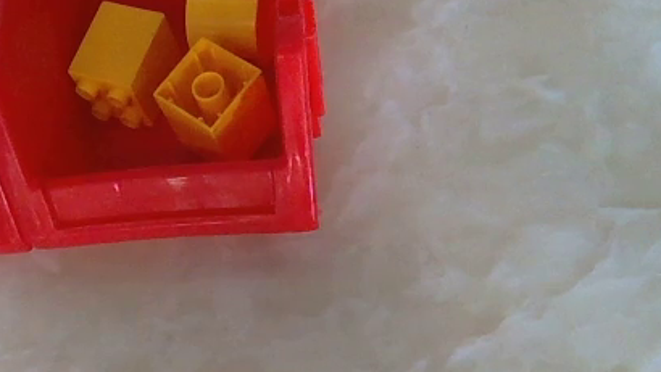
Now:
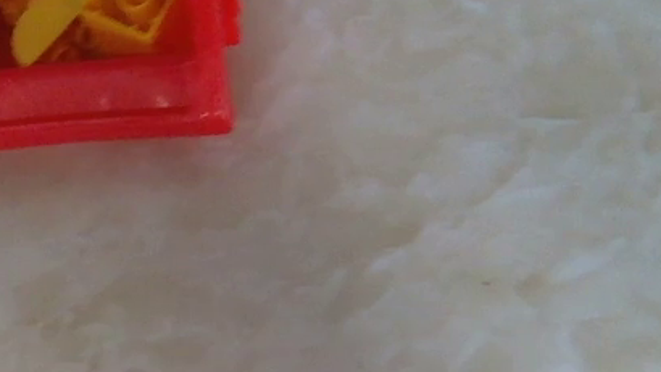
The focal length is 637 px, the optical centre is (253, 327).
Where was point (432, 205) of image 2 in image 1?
[514, 295]
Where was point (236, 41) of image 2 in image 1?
[318, 135]
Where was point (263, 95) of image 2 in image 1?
[342, 185]
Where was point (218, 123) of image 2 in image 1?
[304, 219]
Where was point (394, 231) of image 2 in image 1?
[475, 320]
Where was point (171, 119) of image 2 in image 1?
[259, 217]
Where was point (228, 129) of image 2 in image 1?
[314, 225]
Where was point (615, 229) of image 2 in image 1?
out of view
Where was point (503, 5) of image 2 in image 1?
[580, 95]
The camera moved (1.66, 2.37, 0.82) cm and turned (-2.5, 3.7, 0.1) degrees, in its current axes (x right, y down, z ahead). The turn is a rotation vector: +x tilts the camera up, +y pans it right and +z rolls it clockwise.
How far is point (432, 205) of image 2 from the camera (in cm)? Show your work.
In image 1: (514, 295)
Lens distortion: small
Without the rotation = (514, 295) rotated by (2.5, -3.7, -0.1) degrees = (468, 268)
Shift in y = 268 - 205 = 63 px
Pixels from centre = 268 - 327 = -59 px
Depth = (focal length * move down - pixels from centre * move ahead) / shift = (637 * 2.37 - (-59) * 0.82) / 63 = (1509.69 - (-48.38)) / 63 = 1558.07 / 63 = 24.7 cm
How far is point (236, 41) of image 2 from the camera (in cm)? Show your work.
In image 1: (318, 135)
Lens distortion: small
Without the rotation = (318, 135) rotated by (2.5, -3.7, -0.1) degrees = (277, 105)
Shift in y = 105 - 41 = 64 px
Pixels from centre = 105 - 327 = -222 px
Depth = (focal length * move down - pixels from centre * move ahead) / shift = (637 * 2.37 - (-222) * 0.82) / 64 = (1509.69 - (-182.04)) / 64 = 1691.73 / 64 = 26.4 cm
